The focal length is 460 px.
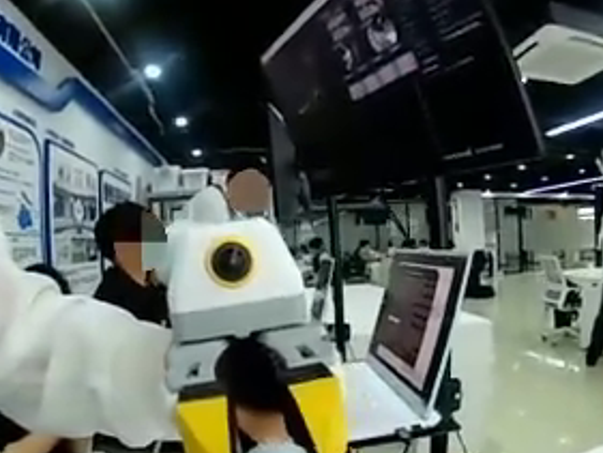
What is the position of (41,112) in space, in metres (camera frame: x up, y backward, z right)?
(0.693, -2.237, -1.470)

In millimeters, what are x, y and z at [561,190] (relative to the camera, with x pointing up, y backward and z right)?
(572, -5352, 3474)

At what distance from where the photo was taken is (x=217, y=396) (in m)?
0.168

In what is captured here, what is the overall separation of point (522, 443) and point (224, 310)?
2.578 meters

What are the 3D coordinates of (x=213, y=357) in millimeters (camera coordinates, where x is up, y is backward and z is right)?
(-66, -218, -44)

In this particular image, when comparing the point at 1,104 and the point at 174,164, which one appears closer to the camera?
the point at 1,104

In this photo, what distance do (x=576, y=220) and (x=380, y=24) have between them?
18.798 ft

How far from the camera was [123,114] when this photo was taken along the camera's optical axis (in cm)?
362.2

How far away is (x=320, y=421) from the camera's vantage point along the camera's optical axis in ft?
0.503

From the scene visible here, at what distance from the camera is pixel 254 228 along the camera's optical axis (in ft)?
0.819

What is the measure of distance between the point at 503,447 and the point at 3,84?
326.8cm

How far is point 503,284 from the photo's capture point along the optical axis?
5.549m

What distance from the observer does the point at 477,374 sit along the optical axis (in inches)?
78.53

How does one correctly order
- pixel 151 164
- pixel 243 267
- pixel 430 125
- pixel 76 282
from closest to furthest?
pixel 243 267, pixel 430 125, pixel 76 282, pixel 151 164

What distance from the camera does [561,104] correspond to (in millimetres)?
4432

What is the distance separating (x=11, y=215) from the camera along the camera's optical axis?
6.047 ft

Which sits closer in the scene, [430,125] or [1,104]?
[430,125]

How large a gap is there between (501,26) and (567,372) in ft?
12.167

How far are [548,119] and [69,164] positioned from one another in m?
4.970

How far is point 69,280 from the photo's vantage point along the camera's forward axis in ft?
7.970

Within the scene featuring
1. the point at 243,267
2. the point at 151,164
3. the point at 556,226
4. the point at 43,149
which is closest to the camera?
the point at 243,267

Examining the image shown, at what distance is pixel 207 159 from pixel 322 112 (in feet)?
13.513
